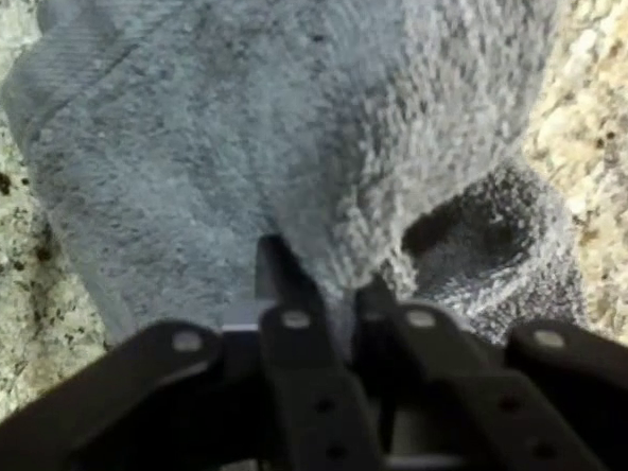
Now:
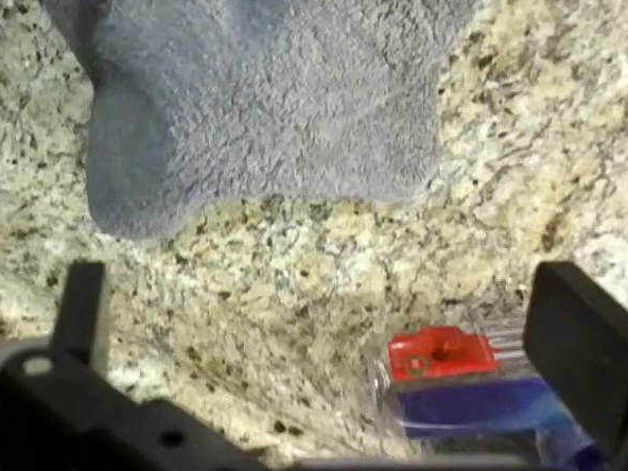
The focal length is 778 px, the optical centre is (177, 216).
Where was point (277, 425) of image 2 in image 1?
out of view
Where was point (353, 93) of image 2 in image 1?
hidden
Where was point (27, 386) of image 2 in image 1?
on the gripper
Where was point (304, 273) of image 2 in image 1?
out of view
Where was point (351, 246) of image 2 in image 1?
out of view
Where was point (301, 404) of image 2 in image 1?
out of view
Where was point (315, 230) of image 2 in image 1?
out of view
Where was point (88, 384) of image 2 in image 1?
on the gripper
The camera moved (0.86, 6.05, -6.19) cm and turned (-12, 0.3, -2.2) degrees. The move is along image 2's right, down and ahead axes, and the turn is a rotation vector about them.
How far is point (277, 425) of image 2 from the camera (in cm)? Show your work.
In image 1: out of view, so can't triangulate
Depth by eye ≈ 46.3 cm
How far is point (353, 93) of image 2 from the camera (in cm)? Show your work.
In image 1: hidden, so can't triangulate
Depth by eye ≈ 34.4 cm
